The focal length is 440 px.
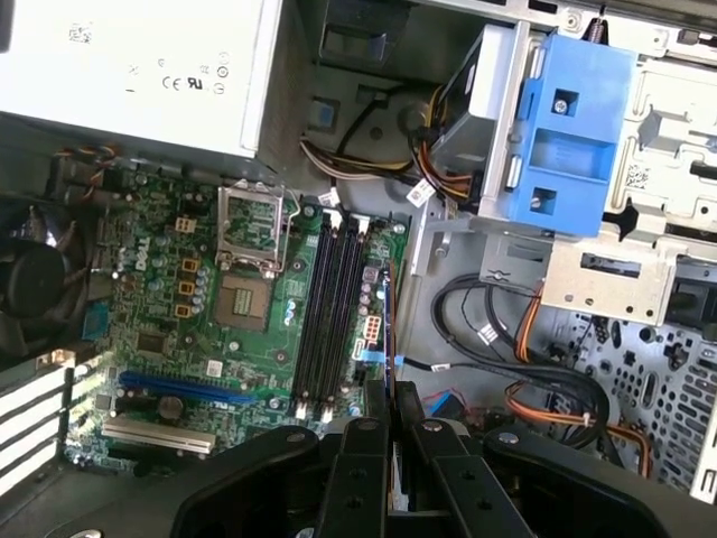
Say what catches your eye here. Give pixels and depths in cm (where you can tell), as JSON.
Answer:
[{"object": "ram", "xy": [389, 325]}, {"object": "blue drive caddy", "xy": [566, 135], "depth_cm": 19.2}]

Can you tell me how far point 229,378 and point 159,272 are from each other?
10.0cm

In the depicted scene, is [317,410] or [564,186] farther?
[317,410]

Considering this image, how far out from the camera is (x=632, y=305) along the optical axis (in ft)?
0.684

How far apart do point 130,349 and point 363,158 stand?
0.788ft

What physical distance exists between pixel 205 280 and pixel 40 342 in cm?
11.5

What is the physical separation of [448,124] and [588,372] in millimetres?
214

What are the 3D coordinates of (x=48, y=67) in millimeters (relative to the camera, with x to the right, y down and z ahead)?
(-139, -93, 196)

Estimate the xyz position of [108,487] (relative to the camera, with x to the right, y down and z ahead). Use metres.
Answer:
(-0.199, 0.168, 0.346)

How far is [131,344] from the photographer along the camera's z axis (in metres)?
0.352

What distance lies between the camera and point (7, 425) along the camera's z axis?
11.54 inches

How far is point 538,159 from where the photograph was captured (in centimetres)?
19.7

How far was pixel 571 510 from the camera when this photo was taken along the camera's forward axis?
9.3 centimetres

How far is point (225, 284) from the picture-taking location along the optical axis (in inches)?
13.60

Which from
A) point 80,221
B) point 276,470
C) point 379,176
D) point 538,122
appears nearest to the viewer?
point 276,470

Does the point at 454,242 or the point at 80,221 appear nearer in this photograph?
the point at 80,221

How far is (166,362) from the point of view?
0.354 metres

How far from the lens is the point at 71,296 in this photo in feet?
0.937
